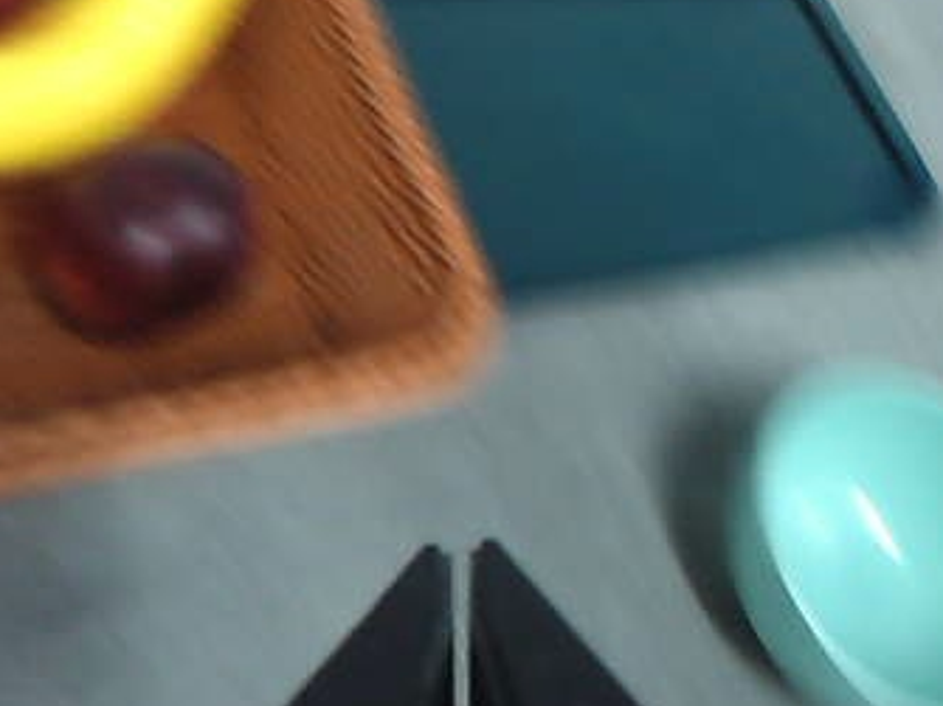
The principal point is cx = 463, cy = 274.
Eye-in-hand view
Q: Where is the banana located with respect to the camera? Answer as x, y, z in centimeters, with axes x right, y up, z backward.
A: (-12.5, 5.2, -37.3)
